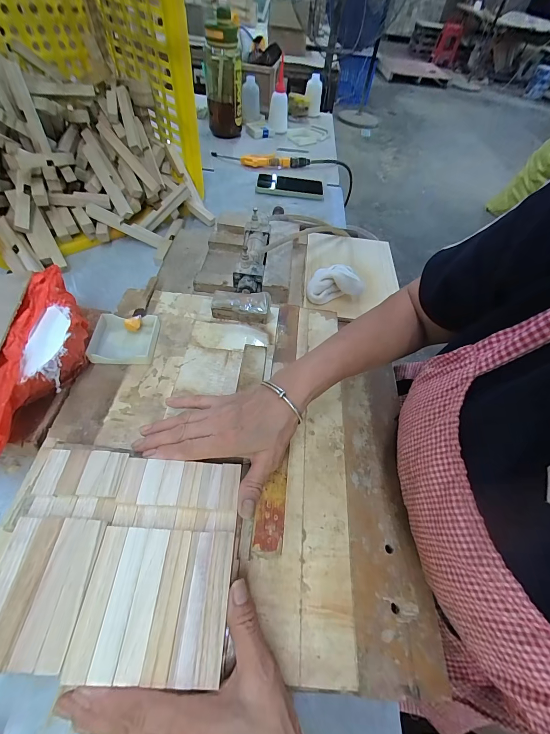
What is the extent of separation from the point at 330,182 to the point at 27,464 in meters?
0.895

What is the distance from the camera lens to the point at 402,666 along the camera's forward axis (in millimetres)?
262

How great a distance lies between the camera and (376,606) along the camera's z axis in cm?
28.4

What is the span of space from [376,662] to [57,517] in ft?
0.996

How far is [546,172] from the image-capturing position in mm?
1769

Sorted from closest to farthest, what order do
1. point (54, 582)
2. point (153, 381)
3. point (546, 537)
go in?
point (546, 537)
point (54, 582)
point (153, 381)

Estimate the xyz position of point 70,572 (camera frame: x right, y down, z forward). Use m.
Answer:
(-0.157, 0.158, 0.231)

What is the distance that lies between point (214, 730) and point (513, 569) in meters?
0.207

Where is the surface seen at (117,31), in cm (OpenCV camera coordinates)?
(-29.5, -62.5, 56.0)

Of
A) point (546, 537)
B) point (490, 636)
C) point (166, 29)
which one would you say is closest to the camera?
point (546, 537)

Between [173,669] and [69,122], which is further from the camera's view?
[69,122]

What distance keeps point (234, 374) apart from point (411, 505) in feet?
0.784

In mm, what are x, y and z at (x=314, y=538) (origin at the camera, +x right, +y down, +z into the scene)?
(38, 166, 291)

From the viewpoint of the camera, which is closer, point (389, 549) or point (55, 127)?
point (389, 549)

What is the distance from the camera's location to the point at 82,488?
0.267 meters

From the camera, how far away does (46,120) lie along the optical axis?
21.80 inches

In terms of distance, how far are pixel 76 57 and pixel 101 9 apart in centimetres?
9.8

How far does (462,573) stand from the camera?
0.659 feet

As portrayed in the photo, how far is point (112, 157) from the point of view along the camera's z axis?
57.8cm

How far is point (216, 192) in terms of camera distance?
710 millimetres

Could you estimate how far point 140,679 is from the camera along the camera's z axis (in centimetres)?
20.3

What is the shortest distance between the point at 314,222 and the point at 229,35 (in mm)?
600
